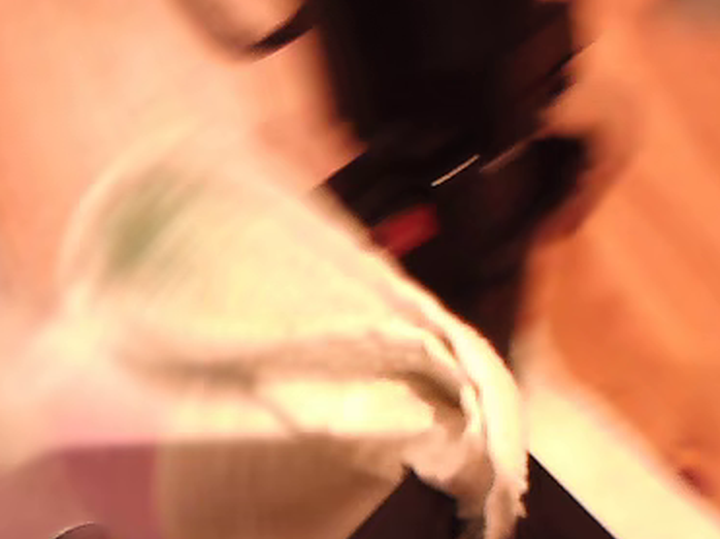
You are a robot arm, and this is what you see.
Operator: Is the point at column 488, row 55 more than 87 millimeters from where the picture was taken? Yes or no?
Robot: yes
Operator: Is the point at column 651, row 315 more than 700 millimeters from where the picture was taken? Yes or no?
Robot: no
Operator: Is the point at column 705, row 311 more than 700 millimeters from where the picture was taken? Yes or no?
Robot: no
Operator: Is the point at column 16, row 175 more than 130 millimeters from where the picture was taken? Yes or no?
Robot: yes
